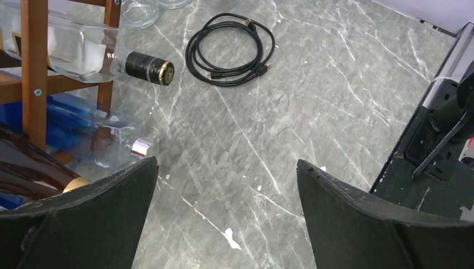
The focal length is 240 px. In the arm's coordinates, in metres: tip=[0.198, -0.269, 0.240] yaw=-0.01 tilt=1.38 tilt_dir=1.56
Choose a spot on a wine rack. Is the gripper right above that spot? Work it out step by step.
Wine rack: pixel (33, 73)
Going straight down, the gripper lands at: (230, 222)
Gap right in the image ≈ -0.203 m
Gap up in the image ≈ 0.114 m
Image right, in the arm's axes = (cos(yaw), sin(yaw)) = (cos(-0.01), sin(-0.01)) = (1.000, -0.010)
Image up, in the arm's axes = (-sin(yaw), cos(yaw)) = (0.010, 1.000)
Move = gap right * image right + gap up * image up = -0.203 * (1.000, -0.010) + 0.114 * (0.010, 1.000) = (-0.202, 0.116) m
Target = tip + move = (0.198, -0.269) + (-0.202, 0.116) = (-0.004, -0.153) m
Distance to move = sqrt((-0.202)^2 + 0.116^2) = 0.233 m
Lined up (within 0.02 m)? 0.233 >= 0.02, so no
